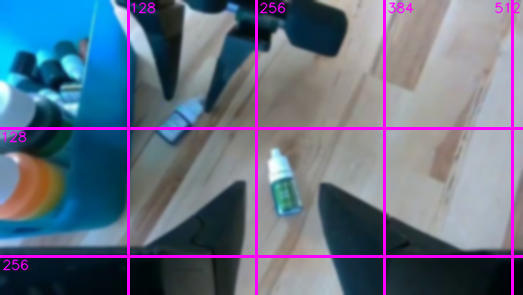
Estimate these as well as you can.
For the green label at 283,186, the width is 18 millimeters.
